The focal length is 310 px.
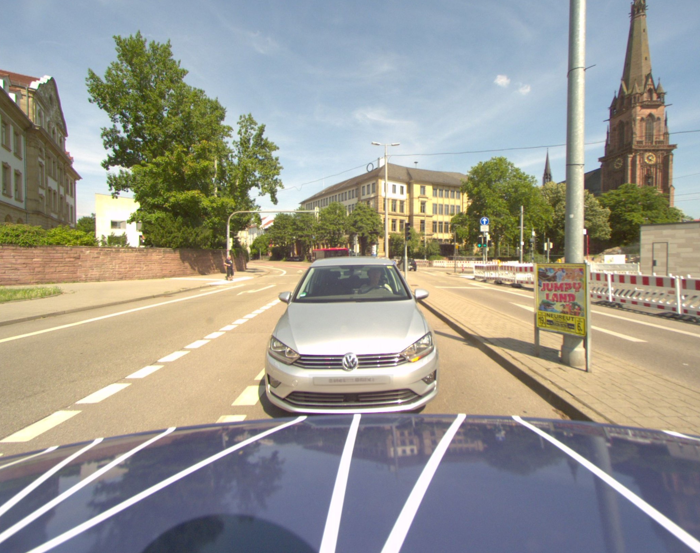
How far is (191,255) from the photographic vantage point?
26130mm

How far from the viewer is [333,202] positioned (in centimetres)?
7285

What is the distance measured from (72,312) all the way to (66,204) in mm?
48838

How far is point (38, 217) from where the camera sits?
33743 mm

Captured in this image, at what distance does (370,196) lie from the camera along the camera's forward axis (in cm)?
7062

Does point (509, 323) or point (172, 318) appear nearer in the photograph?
point (509, 323)

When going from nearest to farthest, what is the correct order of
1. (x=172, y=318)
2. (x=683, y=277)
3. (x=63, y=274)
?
(x=172, y=318), (x=683, y=277), (x=63, y=274)

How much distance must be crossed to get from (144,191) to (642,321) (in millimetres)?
30110

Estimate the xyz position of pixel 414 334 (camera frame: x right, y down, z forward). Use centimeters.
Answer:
(67, 58, 318)

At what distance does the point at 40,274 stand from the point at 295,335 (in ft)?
73.0

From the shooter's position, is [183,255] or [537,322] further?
[183,255]

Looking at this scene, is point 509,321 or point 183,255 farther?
point 183,255

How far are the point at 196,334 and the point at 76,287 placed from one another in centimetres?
1520

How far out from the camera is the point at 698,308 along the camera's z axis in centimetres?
1040

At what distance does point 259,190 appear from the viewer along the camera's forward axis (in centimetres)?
2909

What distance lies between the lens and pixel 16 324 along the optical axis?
8.48m

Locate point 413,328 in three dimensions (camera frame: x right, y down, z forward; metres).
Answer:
(0.70, 0.55, 3.37)

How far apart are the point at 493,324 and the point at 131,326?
9103mm

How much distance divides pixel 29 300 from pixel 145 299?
11.5 ft

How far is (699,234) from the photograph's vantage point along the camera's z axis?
11070mm

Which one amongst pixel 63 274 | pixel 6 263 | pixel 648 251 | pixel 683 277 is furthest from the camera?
pixel 63 274

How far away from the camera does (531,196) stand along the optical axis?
52441mm

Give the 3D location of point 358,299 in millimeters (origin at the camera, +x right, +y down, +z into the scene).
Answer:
(148, 344, 4829)
